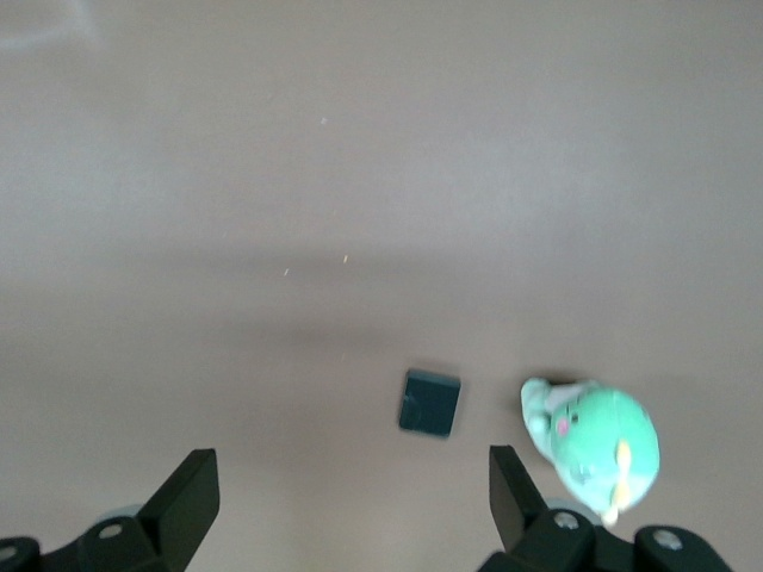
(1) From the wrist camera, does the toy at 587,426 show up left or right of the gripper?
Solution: Right.
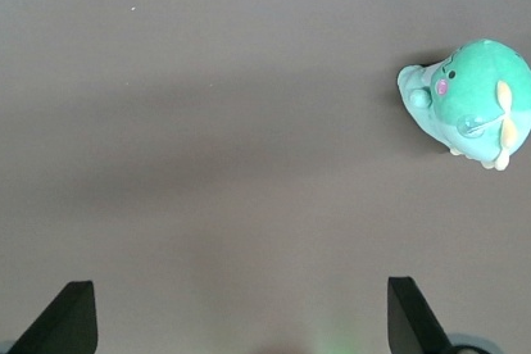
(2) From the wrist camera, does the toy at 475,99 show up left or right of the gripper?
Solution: Right.
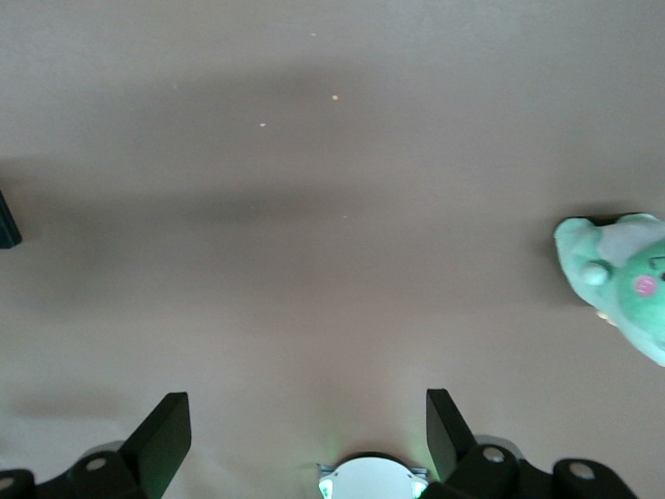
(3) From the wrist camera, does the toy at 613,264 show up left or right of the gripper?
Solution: Right.
